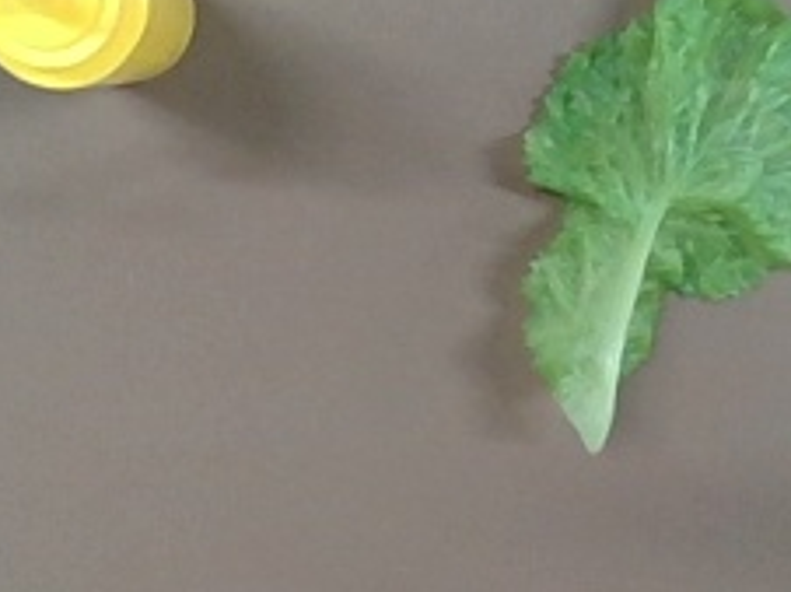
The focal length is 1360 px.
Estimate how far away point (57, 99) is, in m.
0.495
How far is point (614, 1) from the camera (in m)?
0.489
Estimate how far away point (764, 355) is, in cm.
52.3
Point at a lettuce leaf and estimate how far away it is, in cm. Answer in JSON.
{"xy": [684, 169], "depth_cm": 48.2}
